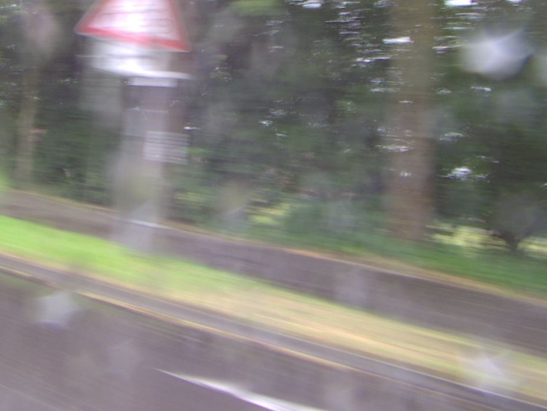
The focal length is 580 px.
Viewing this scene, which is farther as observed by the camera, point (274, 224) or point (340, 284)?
point (274, 224)

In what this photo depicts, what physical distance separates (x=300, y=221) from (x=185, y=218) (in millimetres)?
2876

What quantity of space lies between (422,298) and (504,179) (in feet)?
21.5

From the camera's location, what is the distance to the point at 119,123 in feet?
49.4

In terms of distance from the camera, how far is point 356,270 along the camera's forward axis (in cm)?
1102

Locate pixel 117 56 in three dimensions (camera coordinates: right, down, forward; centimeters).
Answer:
(-207, -190, 742)

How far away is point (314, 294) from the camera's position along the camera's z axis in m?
8.40

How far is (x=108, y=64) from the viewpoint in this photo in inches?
291

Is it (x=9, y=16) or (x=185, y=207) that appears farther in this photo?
(x=9, y=16)

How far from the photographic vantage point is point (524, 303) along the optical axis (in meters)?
9.91

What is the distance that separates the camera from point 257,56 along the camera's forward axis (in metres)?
20.5

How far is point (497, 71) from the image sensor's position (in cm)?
1199

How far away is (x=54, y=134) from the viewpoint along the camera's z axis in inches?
665

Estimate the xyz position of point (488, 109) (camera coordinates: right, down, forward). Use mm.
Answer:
(3915, -1726, 11345)

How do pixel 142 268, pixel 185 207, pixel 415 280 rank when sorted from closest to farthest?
1. pixel 142 268
2. pixel 415 280
3. pixel 185 207

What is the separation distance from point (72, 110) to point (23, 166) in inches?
113

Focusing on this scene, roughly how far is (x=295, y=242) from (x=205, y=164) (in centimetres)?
302

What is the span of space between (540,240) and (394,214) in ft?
12.4

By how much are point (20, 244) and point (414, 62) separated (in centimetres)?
767

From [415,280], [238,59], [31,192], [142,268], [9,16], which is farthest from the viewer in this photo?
[9,16]

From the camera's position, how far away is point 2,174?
18.3 metres

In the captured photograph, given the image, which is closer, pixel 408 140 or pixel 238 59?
pixel 408 140

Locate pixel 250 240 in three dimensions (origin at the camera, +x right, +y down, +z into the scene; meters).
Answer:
(-0.53, 0.73, 12.99)
